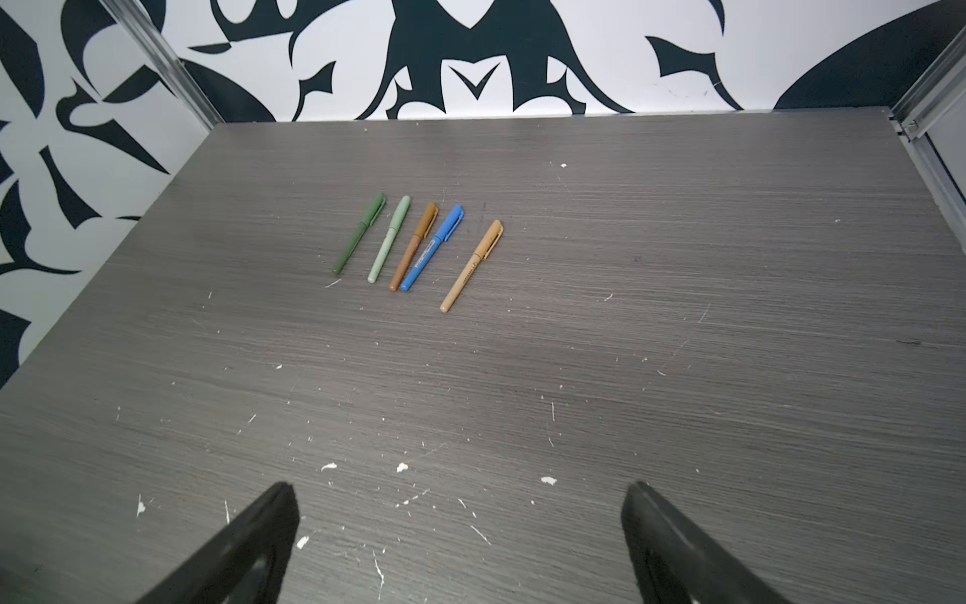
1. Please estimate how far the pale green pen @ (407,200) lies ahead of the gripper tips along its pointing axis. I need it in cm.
44.2 cm
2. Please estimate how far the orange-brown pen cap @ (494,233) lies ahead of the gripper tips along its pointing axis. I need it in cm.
36.4 cm
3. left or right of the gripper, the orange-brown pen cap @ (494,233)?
right
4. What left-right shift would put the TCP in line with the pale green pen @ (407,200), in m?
0.073 m to the left
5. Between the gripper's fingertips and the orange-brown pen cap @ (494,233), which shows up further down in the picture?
the gripper's fingertips
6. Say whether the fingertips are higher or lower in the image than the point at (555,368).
lower
